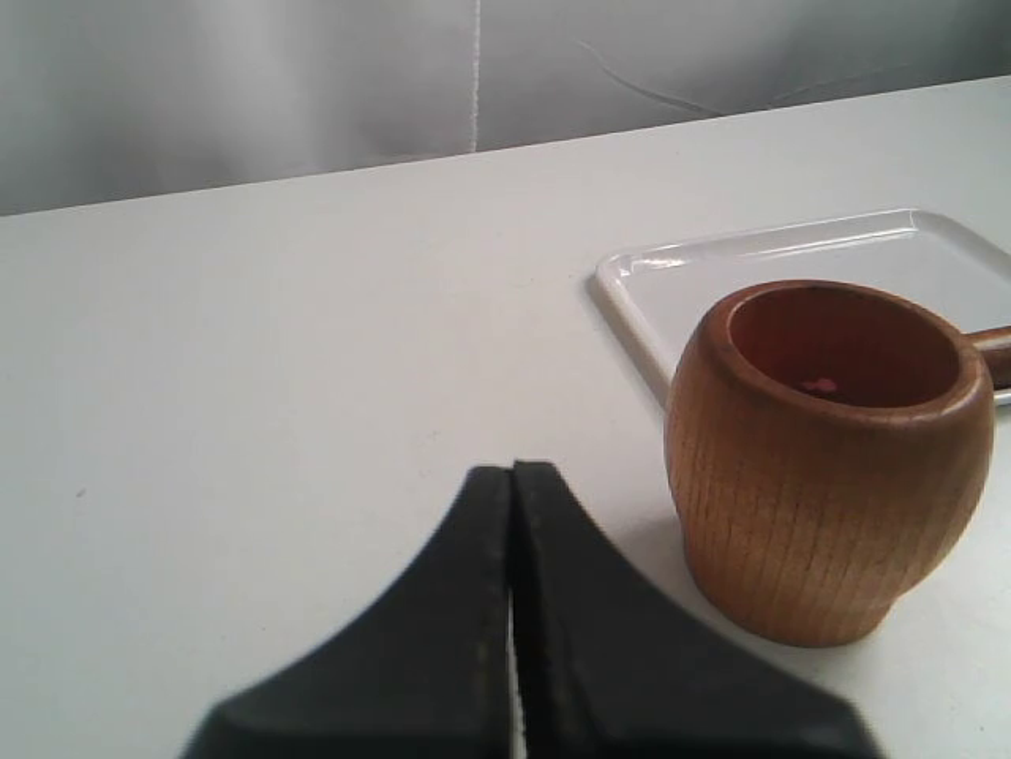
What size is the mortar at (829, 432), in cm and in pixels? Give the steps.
Actual size ~ 12.9 cm
Endpoints: (814, 645), (840, 284)
Size in the image = sqrt((840 - 814)**2 + (645 - 284)**2) = 362 px
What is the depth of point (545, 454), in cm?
34.6
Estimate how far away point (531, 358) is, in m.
0.425
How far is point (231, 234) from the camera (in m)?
0.563
